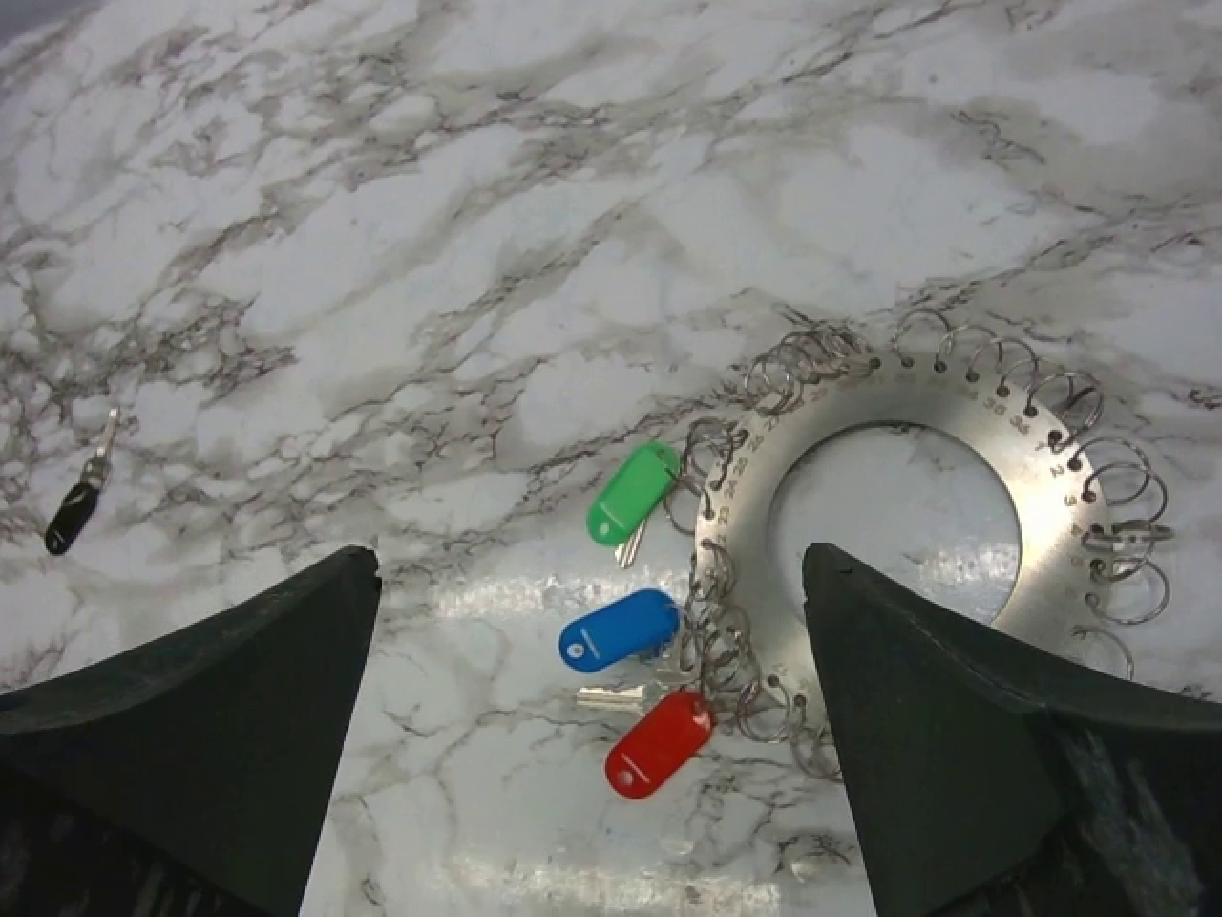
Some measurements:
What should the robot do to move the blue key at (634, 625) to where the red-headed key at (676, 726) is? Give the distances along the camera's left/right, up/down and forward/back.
right: 0.016 m; down: 0.037 m; back: 0.004 m
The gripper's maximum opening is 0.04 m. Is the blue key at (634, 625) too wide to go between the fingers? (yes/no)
no
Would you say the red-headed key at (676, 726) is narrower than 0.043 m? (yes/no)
yes
